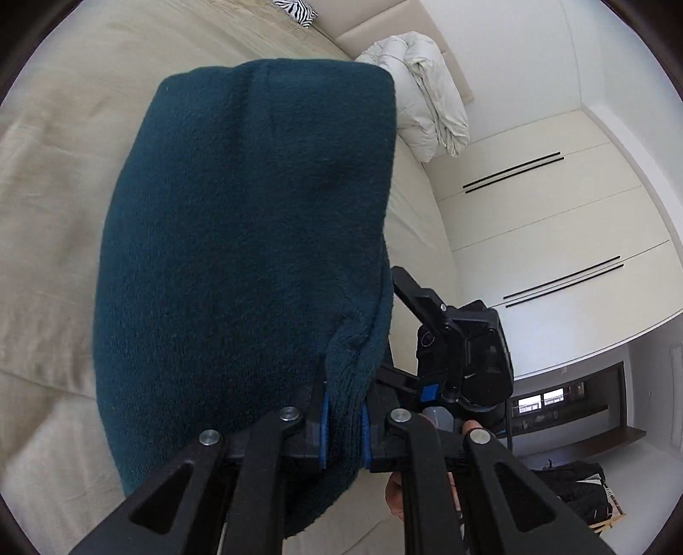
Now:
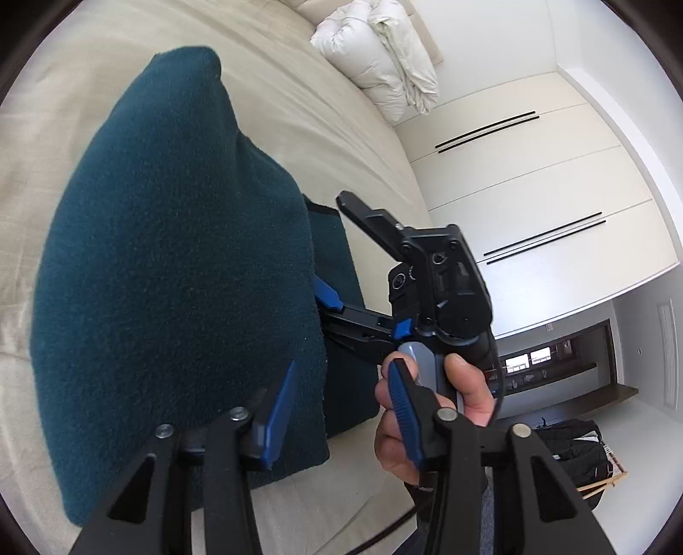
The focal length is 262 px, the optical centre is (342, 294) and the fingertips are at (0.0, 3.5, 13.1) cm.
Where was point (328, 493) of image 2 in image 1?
[346, 517]
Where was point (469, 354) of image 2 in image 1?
[485, 420]
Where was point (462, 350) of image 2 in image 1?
[480, 416]
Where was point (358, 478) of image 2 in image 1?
[371, 507]
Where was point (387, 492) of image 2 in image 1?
[392, 520]
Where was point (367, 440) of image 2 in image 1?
[380, 488]
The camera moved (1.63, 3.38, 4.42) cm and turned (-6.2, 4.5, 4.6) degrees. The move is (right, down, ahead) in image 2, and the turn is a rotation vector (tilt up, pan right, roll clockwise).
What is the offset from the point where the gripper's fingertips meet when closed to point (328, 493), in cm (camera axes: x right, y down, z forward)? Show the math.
Same point in image 1: (346, 517)
Lens distortion: too large to triangulate
Depth by eye: about 16.6 cm
Right of the camera: about -1.1 cm
Down from the camera: about 16.0 cm
From the fingertips = (right, down, depth) - fingertips = (-1.1, 16.0, 16.6) - (0.0, 3.5, 13.1) = (-1.1, 12.5, 3.5) cm
Between the fingers? no
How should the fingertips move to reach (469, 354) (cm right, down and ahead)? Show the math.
Same point in image 1: (485, 420)
Lens distortion: too large to triangulate
Depth by eye: about 19.3 cm
Right of the camera: about 10.4 cm
Down from the camera: about 5.0 cm
From the fingertips = (right, down, depth) - fingertips = (10.4, 5.0, 19.3) - (0.0, 3.5, 13.1) = (10.4, 1.5, 6.2) cm
Between the fingers? no
